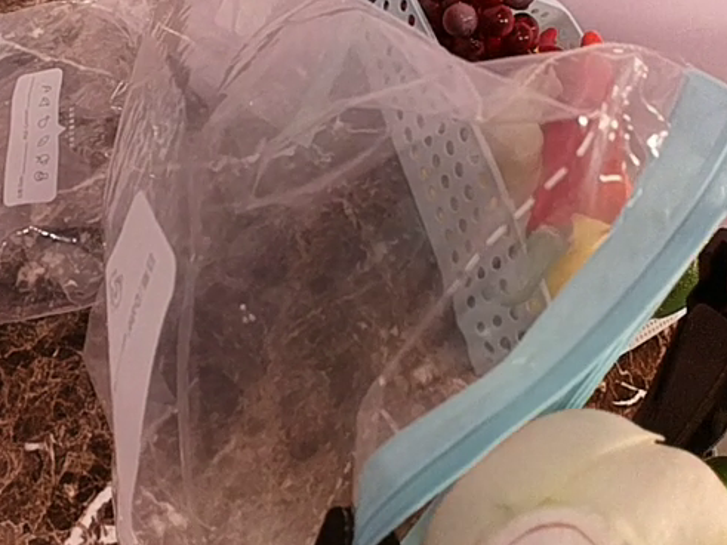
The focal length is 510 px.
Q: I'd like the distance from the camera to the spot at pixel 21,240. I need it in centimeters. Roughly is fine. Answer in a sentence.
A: The spot at pixel 21,240 is at a depth of 21 centimeters.
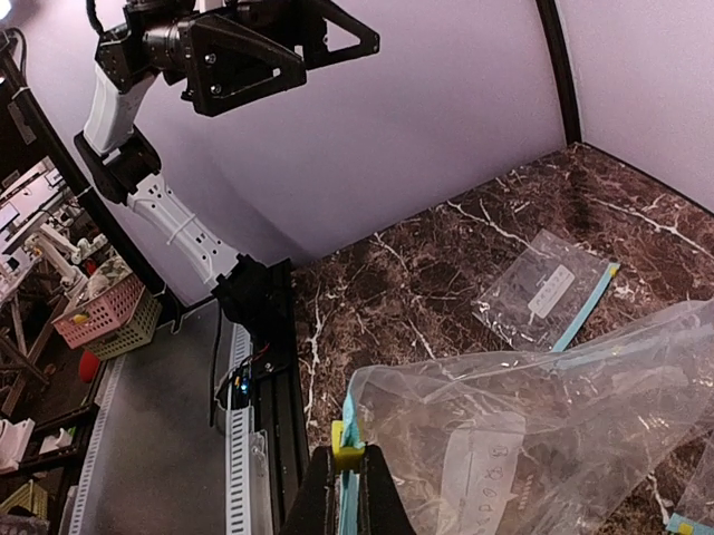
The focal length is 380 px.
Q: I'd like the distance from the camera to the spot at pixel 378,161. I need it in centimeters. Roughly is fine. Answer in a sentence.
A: The spot at pixel 378,161 is at a depth of 73 centimeters.
